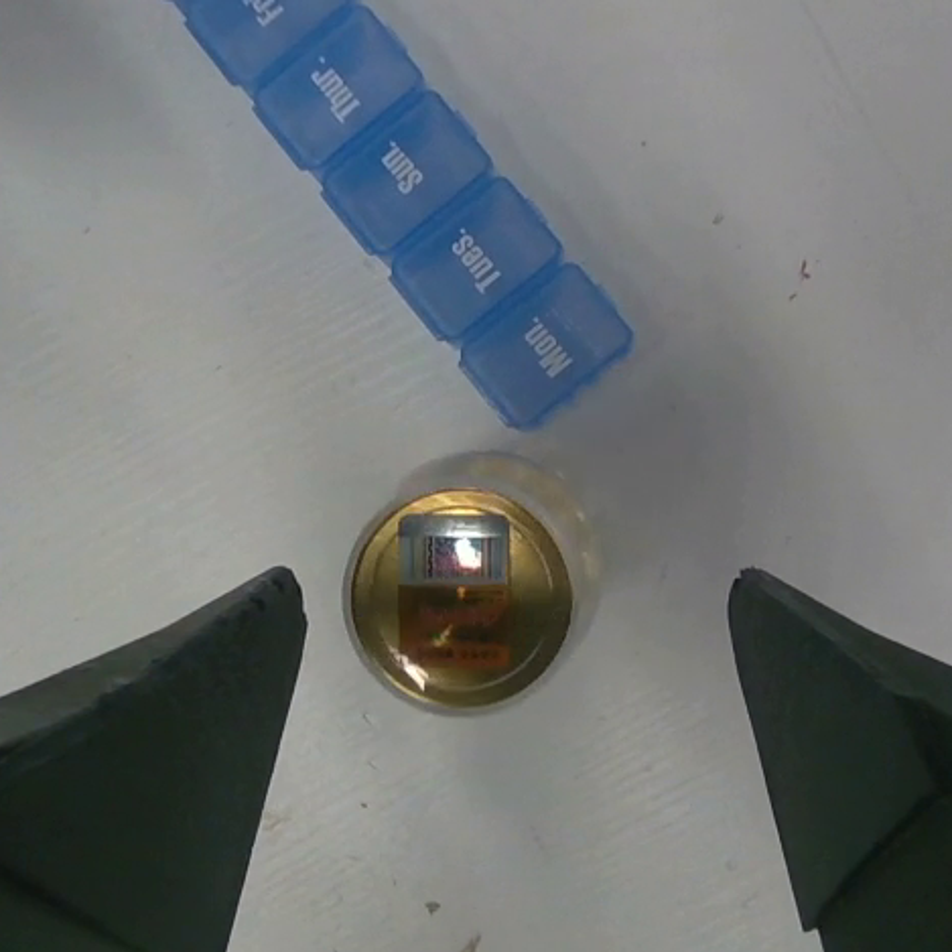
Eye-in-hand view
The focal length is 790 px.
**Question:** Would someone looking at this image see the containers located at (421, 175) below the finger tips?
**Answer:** no

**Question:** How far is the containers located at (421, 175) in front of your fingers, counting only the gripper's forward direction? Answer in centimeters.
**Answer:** 10.7 cm

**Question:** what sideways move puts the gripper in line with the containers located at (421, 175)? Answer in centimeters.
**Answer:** 2.5 cm left

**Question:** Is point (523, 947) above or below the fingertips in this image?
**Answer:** below

